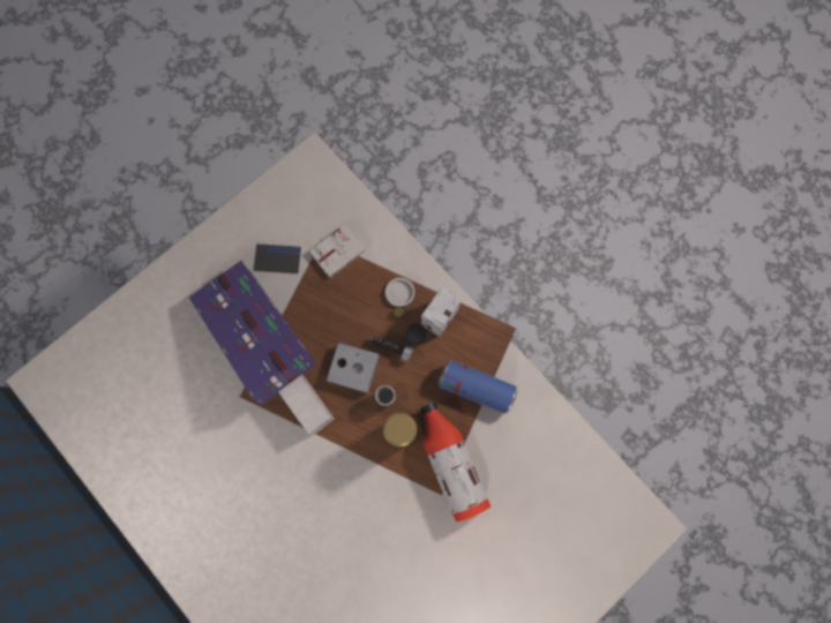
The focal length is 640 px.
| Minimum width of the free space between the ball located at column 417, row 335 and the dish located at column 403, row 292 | 3.9cm |
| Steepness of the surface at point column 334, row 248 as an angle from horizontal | 0 degrees |
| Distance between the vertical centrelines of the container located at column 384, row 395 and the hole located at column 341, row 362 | 9.9cm |
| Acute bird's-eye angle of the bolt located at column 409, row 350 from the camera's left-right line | 23 degrees |
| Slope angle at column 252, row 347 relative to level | 16 degrees |
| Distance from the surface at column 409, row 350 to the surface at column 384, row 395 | 9.3cm |
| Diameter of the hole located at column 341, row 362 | 1.9cm |
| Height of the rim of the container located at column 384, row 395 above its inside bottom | 5.5cm |
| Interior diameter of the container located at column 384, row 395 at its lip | 3.0cm |
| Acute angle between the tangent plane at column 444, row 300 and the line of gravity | 90 degrees |
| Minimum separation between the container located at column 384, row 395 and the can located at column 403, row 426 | 2.2cm |
